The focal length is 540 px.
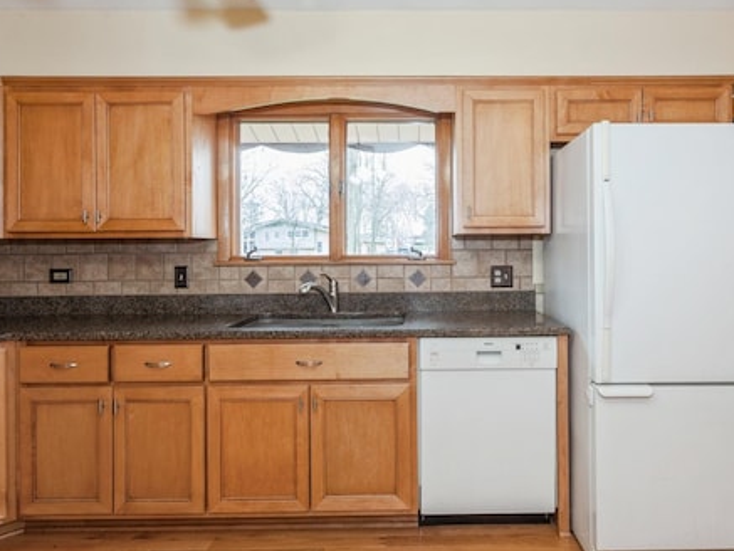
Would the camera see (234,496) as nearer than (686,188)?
No

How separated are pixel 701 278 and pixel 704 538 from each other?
98 centimetres

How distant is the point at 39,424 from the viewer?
2.49 m

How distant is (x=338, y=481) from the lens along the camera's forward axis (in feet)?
7.82

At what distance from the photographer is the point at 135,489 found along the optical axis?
246cm

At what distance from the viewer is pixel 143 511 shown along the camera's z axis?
246 centimetres

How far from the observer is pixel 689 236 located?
1857 mm

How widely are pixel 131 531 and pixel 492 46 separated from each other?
8.83 ft

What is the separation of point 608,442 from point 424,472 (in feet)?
2.54

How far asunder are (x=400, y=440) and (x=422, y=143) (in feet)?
4.96

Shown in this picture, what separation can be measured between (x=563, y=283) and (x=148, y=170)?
78.8 inches

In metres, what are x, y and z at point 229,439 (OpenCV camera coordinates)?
(-0.56, 0.68, 2.41)

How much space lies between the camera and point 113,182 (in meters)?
2.68

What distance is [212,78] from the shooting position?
2.59 meters

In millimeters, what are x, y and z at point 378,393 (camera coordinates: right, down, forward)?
(59, 497, 2339)

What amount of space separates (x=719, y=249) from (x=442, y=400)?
48.5 inches

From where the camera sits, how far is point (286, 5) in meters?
2.47

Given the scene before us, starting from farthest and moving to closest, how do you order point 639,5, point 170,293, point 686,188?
point 170,293 → point 639,5 → point 686,188

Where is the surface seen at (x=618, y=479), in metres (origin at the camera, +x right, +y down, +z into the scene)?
(0.94, 0.76, 1.98)

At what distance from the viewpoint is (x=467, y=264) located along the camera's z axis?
285 centimetres

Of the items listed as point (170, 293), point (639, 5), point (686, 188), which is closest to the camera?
point (686, 188)

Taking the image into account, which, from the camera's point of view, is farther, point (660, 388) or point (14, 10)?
point (14, 10)

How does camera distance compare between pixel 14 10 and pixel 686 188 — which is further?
pixel 14 10
